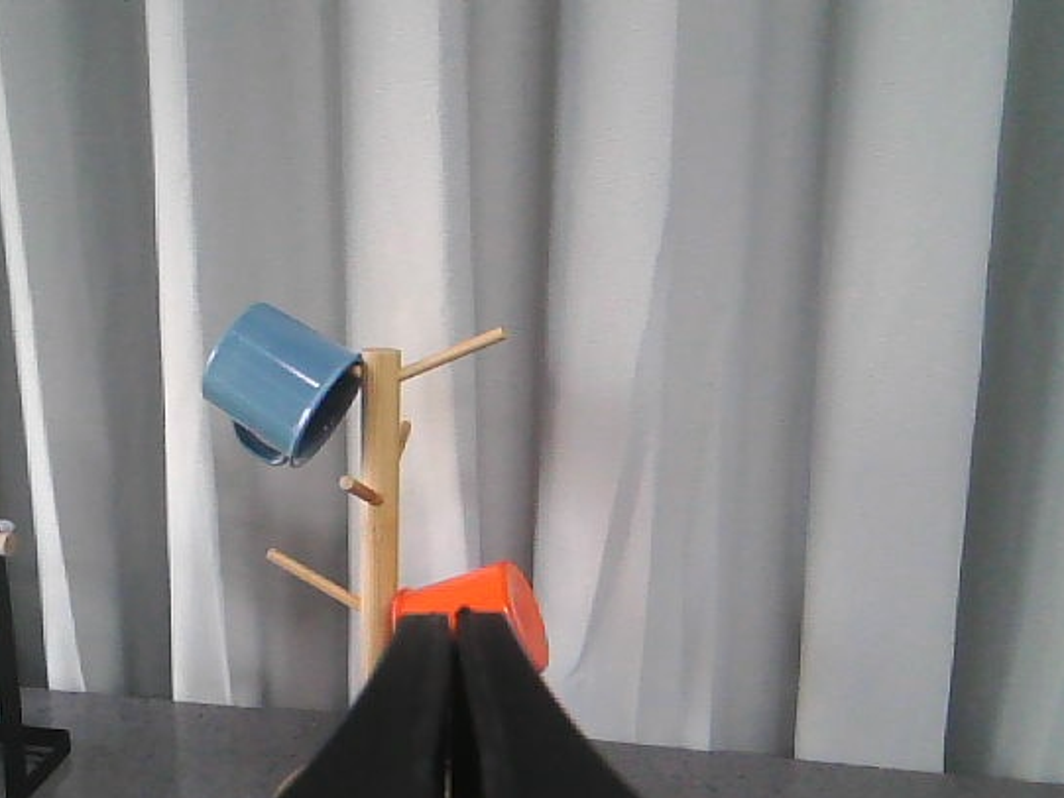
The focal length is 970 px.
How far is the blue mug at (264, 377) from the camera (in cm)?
54.9
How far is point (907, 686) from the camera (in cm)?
64.6
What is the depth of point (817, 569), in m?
0.642
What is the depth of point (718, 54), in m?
0.570
